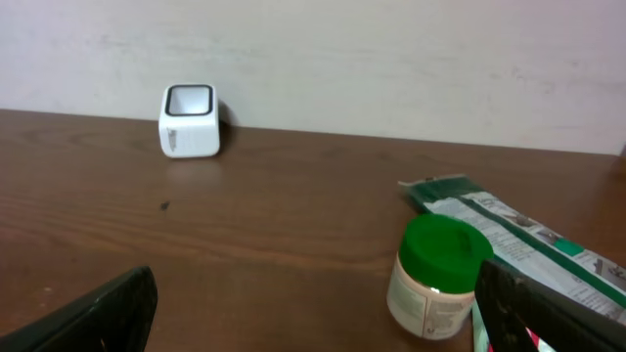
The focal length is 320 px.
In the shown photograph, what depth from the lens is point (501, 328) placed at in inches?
3.17

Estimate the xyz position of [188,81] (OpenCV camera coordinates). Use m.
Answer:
(-0.228, -0.174, 0.593)

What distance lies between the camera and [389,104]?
586mm

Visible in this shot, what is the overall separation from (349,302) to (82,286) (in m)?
0.244

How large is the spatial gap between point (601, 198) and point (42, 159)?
0.838 metres

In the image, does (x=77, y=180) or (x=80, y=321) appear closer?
(x=80, y=321)

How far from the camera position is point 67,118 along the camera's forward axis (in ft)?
2.022

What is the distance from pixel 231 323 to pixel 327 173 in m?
0.270

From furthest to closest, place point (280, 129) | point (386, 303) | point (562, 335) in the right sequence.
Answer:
point (280, 129), point (386, 303), point (562, 335)

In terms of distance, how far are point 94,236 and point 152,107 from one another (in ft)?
1.165

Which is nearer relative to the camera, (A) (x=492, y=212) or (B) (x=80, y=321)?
(B) (x=80, y=321)

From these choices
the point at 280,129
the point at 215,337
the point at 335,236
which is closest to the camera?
the point at 215,337

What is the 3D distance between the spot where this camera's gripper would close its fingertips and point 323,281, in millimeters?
225

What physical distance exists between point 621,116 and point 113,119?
0.949 meters

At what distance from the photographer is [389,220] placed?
1.296 ft

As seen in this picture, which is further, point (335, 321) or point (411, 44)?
point (411, 44)

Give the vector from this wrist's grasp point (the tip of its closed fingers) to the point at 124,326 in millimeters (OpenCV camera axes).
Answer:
(-48, 5, -13)

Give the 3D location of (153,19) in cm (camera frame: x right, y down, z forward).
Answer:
(-26.9, -26.7, 54.0)

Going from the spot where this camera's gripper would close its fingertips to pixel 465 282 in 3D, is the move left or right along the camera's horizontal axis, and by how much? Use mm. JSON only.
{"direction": "right", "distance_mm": 108}

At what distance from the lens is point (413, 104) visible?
0.582 m

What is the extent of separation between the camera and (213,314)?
0.889 ft

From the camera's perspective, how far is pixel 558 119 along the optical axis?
577 mm

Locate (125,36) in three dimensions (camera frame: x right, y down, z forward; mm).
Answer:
(-328, -245, 559)

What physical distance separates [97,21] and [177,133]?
10.86 inches

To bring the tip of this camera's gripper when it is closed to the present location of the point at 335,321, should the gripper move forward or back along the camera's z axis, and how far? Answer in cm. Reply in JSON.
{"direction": "forward", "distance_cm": 17.6}

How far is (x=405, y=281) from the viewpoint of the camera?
0.788ft

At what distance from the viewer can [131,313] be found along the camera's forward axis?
0.084 meters
